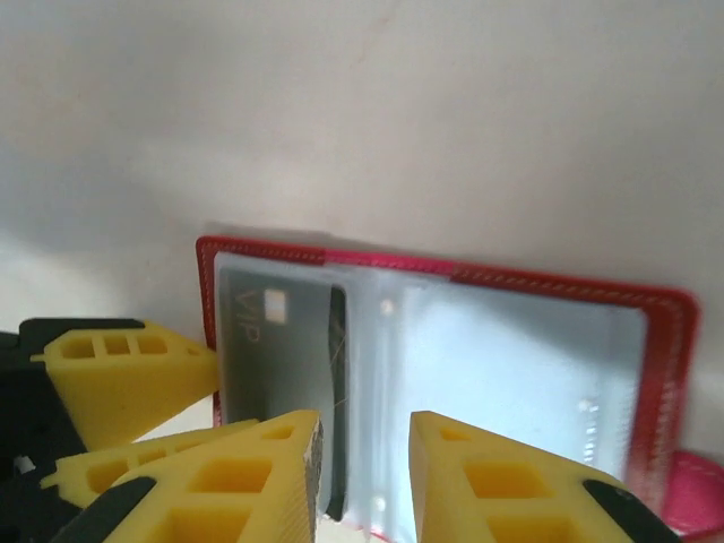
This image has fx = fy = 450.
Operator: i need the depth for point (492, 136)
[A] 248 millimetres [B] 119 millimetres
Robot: [B] 119 millimetres
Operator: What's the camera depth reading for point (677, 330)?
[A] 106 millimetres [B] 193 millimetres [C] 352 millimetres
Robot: [A] 106 millimetres
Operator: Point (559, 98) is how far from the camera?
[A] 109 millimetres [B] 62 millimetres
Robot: [A] 109 millimetres
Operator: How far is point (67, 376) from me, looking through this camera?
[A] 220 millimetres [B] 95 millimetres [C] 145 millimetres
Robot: [C] 145 millimetres
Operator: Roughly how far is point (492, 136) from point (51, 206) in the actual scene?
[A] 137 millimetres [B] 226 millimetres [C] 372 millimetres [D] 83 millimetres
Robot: [B] 226 millimetres
